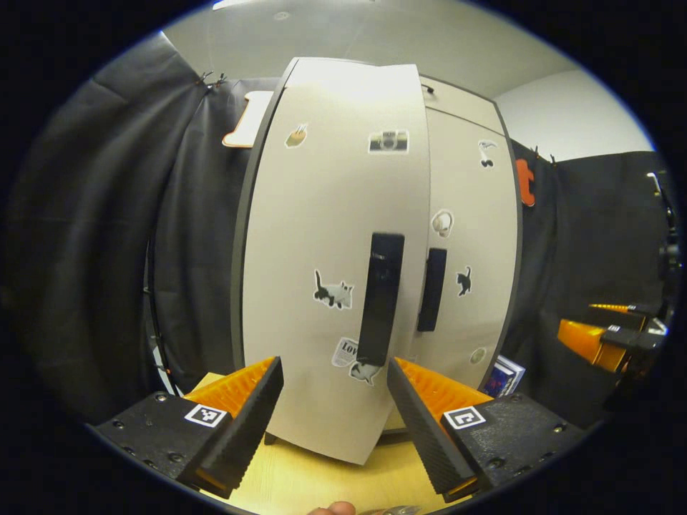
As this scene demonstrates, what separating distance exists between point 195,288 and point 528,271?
1.052 meters

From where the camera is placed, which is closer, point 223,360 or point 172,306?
point 172,306

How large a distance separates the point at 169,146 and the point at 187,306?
612mm

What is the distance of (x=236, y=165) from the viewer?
62.8 centimetres

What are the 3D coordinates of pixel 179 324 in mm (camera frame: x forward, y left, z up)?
(583, 538, -248)

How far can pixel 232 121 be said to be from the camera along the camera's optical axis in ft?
2.041

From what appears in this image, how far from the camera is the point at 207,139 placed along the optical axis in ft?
2.019

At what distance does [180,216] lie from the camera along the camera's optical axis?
58.9 centimetres

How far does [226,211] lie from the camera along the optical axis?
637 millimetres

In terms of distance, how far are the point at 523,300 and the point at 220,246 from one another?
0.969 m

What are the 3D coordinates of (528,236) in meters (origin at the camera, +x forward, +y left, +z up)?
(0.544, -0.580, 0.078)

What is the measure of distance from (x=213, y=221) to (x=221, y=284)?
22.7cm

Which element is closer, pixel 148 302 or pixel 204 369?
pixel 148 302

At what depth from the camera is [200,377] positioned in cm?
61.8

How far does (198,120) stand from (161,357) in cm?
101.8

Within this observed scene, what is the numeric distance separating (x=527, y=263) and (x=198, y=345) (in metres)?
1.127

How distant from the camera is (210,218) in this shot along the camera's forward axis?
628mm

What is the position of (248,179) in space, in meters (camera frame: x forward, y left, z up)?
(0.307, 0.143, 0.135)

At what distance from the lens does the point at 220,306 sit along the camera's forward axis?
0.640m

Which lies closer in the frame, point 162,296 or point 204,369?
point 162,296

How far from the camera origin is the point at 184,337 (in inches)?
23.35
